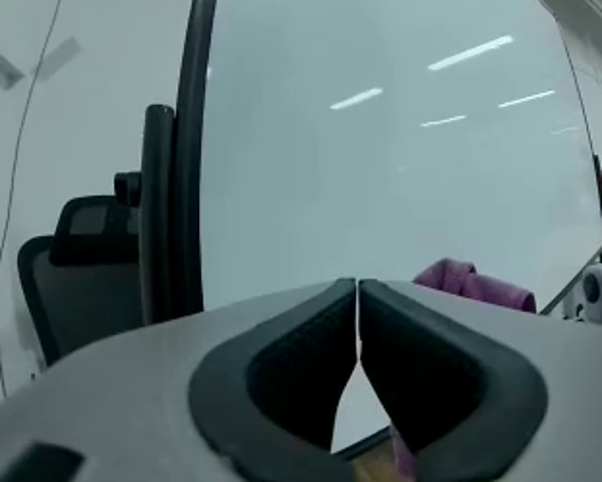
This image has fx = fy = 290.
I'd like the distance from the camera to the spot at (109, 86). Report lengths in centimeters. Tell me briefly. In camera coordinates, the spot at (109, 86) has a depth of 86.6 cm.
I'd like the distance from the camera to the spot at (105, 151). Report lengths in centimeters. Tell me briefly. In camera coordinates, the spot at (105, 151) has a depth of 90.0 cm.
I'd like the distance from the camera to the spot at (109, 41). Report lengths in centimeters. Tell me briefly. In camera coordinates, the spot at (109, 41) has a depth of 83.7 cm.
I'd like the distance from the camera to the spot at (167, 167). Report lengths in centimeters. Tell me briefly. In camera coordinates, the spot at (167, 167) has a depth of 19.6 cm.
I'd like the distance from the camera to the spot at (444, 2). Report lengths in centimeters. Tell me briefly. In camera coordinates, the spot at (444, 2) has a depth of 32.3 cm.
I'd like the distance from the camera to the spot at (95, 70). Report lengths in centimeters. Tell me briefly. In camera coordinates, the spot at (95, 70) has a depth of 84.8 cm.
